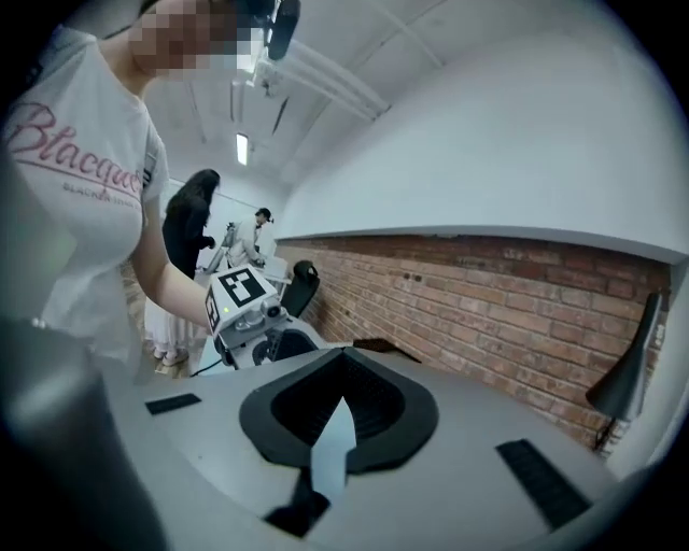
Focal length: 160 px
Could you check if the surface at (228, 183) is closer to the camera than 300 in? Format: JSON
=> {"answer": true}
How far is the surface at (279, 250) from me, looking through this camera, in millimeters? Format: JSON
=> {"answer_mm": 3954}
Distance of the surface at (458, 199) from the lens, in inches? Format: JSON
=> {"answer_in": 21.6}
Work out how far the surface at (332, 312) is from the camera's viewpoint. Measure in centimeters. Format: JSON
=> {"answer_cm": 132.1}
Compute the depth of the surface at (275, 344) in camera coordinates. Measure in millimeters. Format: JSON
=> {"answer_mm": 216}
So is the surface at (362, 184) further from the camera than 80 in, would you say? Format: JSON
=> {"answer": false}
